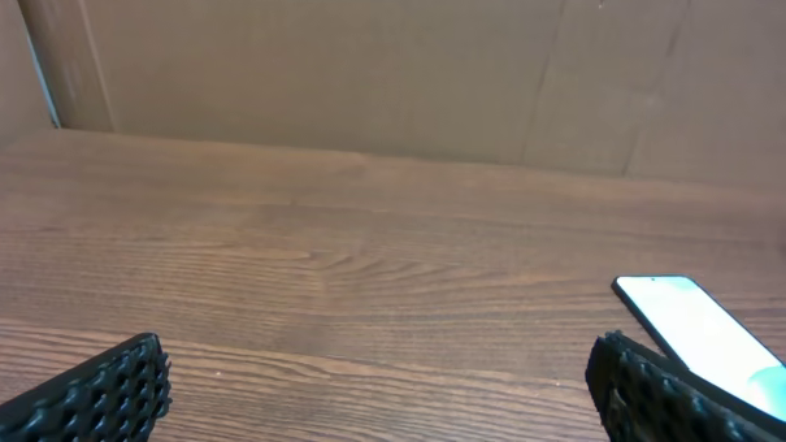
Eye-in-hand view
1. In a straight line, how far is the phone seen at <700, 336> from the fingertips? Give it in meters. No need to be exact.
~0.35 m
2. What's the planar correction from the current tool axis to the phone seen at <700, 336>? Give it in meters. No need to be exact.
0.25 m right / 0.16 m down
